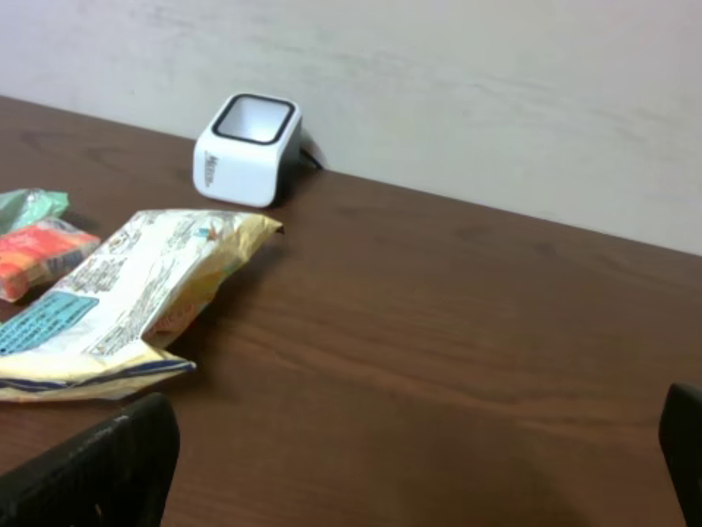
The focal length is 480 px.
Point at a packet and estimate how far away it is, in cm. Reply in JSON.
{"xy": [75, 350], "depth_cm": 24.5}
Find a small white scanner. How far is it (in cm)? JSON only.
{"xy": [247, 147], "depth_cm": 48.3}
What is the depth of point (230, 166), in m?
0.49
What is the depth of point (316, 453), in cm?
27.1
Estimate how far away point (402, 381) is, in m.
0.33
